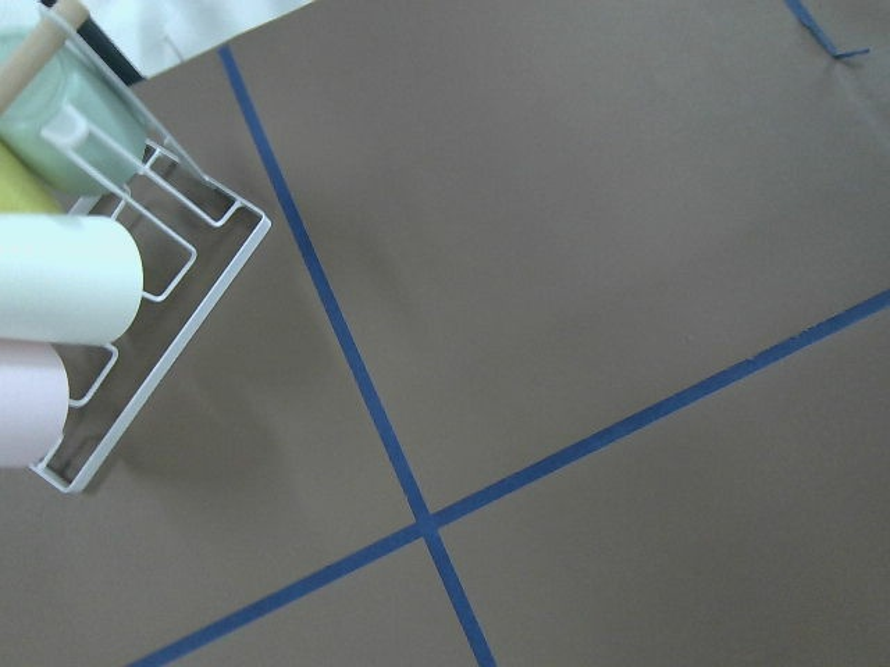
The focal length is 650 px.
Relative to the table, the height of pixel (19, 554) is zero centimetres.
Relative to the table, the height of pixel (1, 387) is twelve centimetres.
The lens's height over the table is forty-two centimetres.
